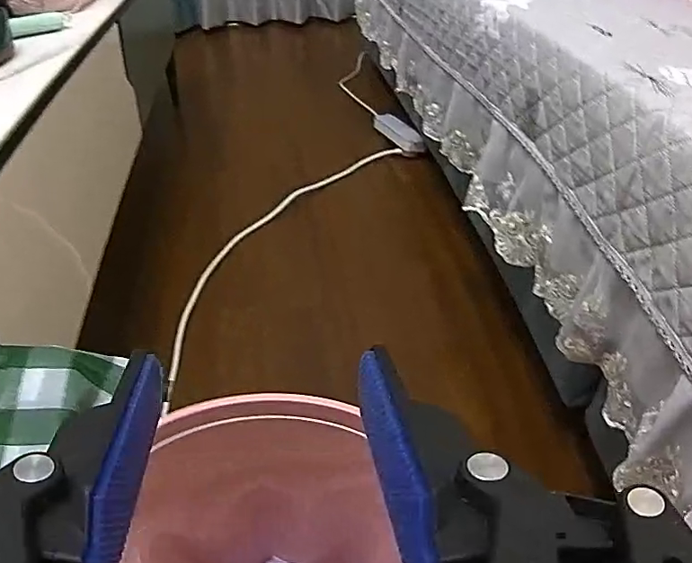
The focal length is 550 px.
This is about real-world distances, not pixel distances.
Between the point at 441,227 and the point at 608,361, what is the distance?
0.507 meters

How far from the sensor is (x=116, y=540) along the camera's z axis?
0.075 metres

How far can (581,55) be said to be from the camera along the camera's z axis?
496mm

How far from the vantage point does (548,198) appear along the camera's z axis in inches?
22.90

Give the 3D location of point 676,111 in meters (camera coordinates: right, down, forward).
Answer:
(0.284, -0.132, 0.389)

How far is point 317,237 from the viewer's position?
0.945m

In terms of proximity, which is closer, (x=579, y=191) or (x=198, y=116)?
(x=579, y=191)

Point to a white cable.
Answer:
[231, 245]

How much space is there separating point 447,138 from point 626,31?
1.192ft

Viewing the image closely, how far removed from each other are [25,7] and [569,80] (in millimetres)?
734

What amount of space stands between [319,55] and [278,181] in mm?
797

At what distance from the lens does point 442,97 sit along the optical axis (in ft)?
2.912

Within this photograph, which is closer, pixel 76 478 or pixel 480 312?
pixel 76 478

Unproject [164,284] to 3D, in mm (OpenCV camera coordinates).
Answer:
(-285, 7, 836)

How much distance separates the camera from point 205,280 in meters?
0.853

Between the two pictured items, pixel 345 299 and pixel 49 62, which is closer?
pixel 49 62

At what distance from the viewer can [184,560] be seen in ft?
1.314

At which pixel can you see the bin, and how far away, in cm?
(259, 410), 35.2 cm

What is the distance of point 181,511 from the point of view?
0.368 m
